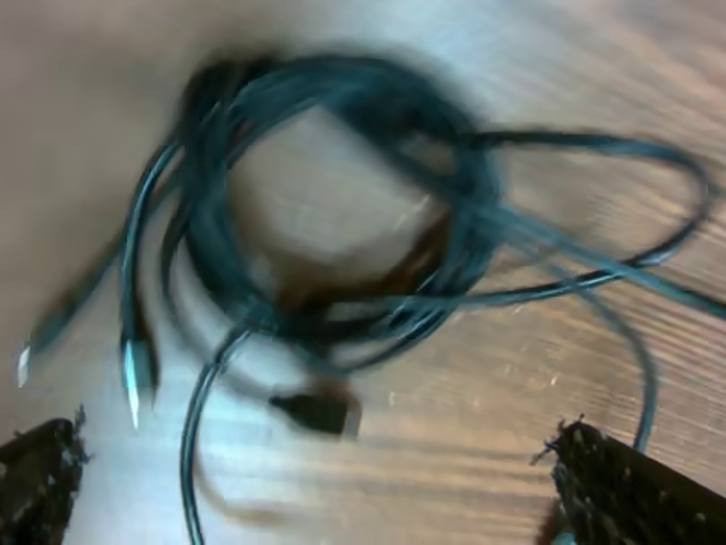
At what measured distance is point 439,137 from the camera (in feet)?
0.563

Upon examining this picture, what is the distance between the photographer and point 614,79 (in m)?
0.175

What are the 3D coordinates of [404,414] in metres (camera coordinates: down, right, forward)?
(0.059, 0.017, 0.207)

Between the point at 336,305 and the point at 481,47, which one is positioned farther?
the point at 336,305

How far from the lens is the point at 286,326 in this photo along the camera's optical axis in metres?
0.181

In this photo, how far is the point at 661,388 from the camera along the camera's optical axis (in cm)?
22.3

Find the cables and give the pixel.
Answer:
(336,212)

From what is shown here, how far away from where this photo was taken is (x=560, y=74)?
172 millimetres

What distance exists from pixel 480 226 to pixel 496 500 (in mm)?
131

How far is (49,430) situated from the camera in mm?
80

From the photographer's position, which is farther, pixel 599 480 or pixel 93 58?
pixel 93 58

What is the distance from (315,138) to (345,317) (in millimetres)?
66

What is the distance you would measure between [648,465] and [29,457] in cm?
9.7

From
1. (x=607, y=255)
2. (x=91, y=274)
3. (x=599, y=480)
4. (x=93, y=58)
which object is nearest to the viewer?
(x=599, y=480)

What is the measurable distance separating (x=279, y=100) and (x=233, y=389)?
11.0 centimetres

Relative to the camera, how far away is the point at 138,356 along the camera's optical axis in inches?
7.02

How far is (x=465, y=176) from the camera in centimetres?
17.8

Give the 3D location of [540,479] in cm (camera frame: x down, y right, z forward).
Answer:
(9.4, 8.1, 23.0)
